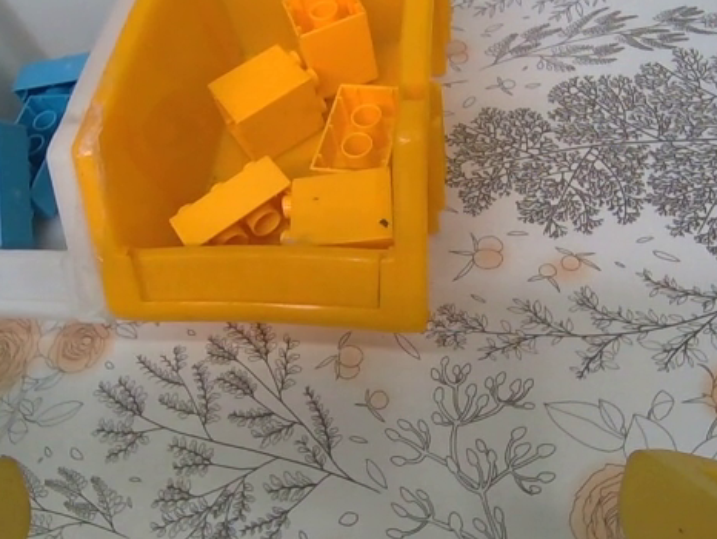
In camera coordinates, point [414, 299] has a depth of 7.7 inches.
Of point [503, 530] and point [337, 74], the more distant from the viewpoint is point [337, 74].
From the lens, point [3, 230] is about 9.8 inches away.
Measured from the camera, point [570, 33] is 11.4 inches away.
Looking through the camera, point [393, 79] is about 11.3 inches away.
Relative to the camera, point [456, 193] sits at a depth of 10.1 inches.
